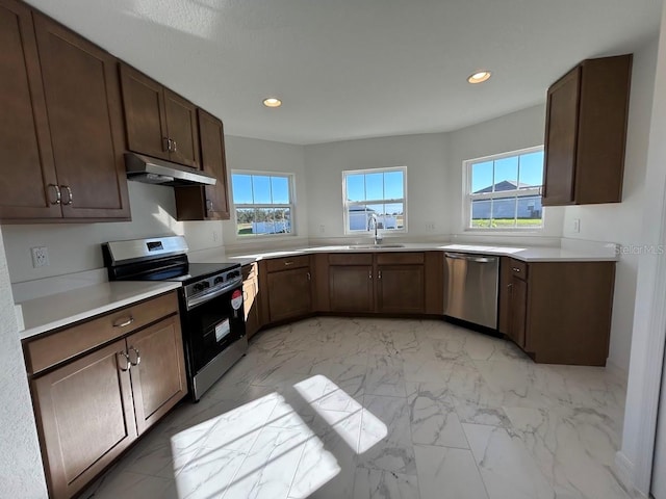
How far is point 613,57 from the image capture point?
1.99 metres

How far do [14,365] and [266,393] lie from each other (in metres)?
1.48

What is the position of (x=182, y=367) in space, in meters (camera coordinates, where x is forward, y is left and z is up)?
(1.90, 0.99, -0.78)

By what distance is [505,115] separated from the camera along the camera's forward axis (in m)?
3.09

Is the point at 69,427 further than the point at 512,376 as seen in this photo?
No

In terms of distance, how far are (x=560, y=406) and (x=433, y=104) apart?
2.58 metres

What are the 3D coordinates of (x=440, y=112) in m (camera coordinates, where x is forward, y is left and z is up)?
(2.95, -1.10, 1.40)

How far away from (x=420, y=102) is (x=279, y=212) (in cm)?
218

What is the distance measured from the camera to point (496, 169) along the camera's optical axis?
3.31 m

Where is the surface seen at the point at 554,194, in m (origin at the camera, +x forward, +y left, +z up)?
(2.40, -1.84, 0.46)

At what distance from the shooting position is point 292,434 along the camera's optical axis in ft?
5.51

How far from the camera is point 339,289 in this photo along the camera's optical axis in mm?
3492

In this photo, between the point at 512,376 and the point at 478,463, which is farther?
the point at 512,376

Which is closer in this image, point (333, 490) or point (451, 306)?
point (333, 490)

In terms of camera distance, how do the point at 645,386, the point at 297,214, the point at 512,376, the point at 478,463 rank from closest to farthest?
the point at 645,386 → the point at 478,463 → the point at 512,376 → the point at 297,214

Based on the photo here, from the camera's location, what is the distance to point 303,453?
60.5 inches

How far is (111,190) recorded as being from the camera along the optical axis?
5.86 feet

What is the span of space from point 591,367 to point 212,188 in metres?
3.57

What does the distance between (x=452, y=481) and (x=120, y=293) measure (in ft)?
6.40

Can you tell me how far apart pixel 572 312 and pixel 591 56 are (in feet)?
6.05

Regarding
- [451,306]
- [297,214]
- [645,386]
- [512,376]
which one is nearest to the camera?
[645,386]

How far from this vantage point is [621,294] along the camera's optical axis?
6.87 feet

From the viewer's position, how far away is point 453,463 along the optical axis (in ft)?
4.74
